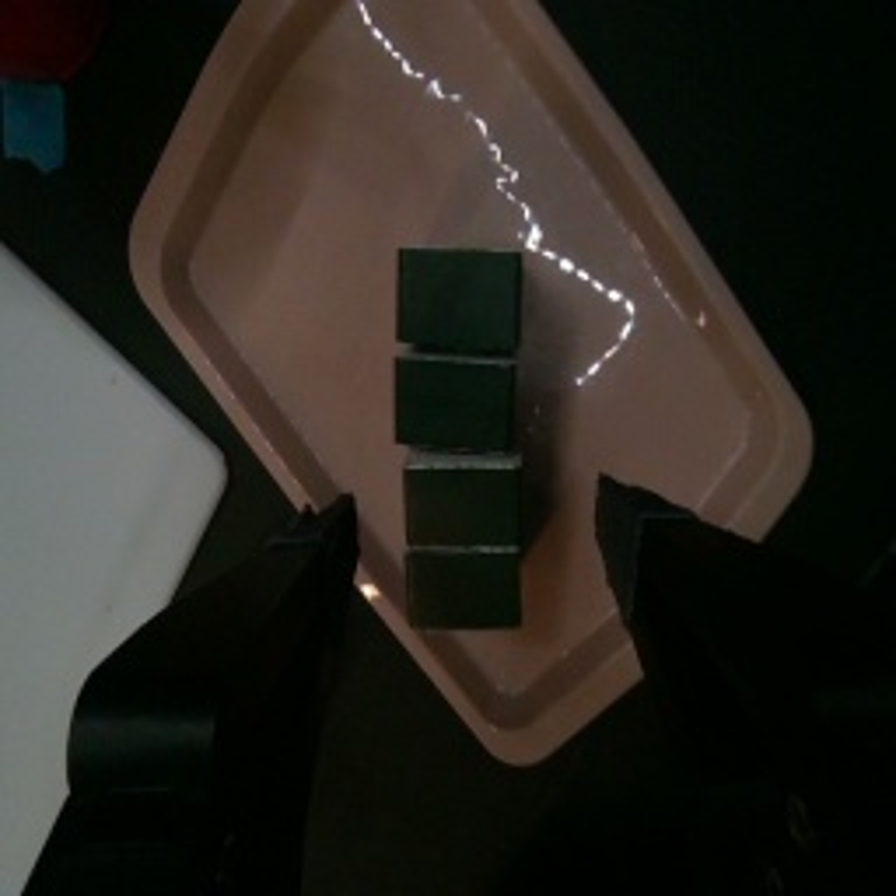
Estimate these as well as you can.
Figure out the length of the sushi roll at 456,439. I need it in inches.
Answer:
1.3
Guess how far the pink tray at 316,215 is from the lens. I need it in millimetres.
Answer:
193
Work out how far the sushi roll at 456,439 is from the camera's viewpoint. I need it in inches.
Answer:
6.4
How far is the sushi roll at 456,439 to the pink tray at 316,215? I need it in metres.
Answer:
0.083
